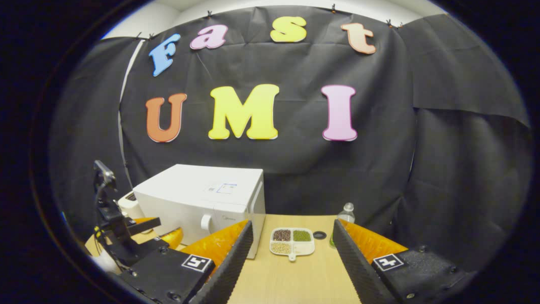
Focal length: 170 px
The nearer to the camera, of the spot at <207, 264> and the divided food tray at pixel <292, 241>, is the spot at <207, 264>.
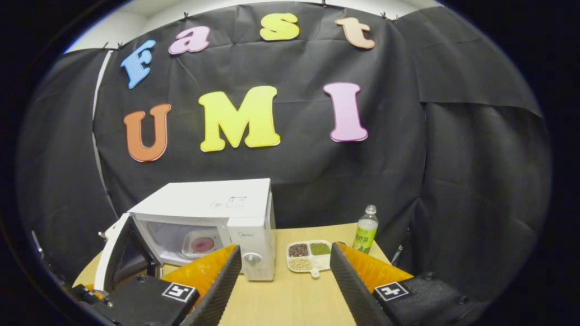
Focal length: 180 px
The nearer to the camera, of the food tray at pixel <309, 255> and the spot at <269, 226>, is the spot at <269, 226>.
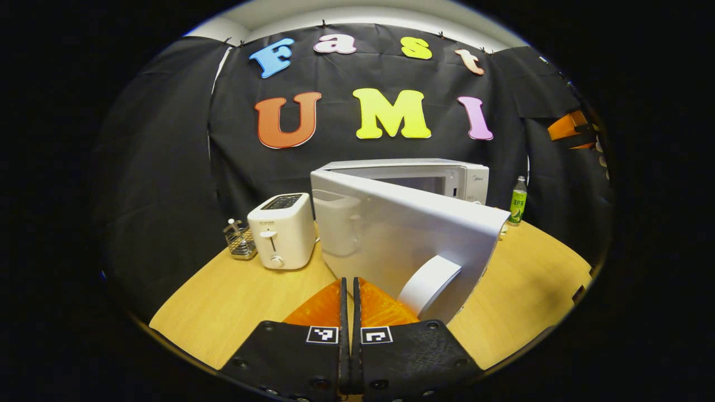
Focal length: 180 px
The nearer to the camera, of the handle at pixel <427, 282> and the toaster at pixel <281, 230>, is the handle.
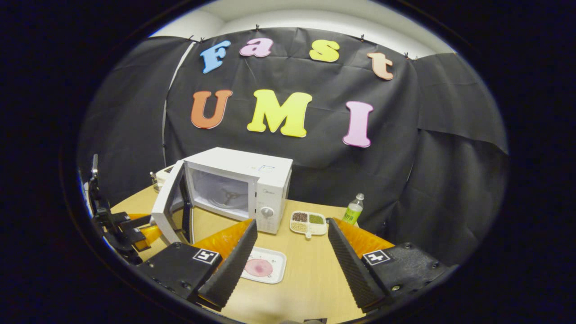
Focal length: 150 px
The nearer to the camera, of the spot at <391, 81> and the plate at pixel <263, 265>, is the plate at pixel <263, 265>.
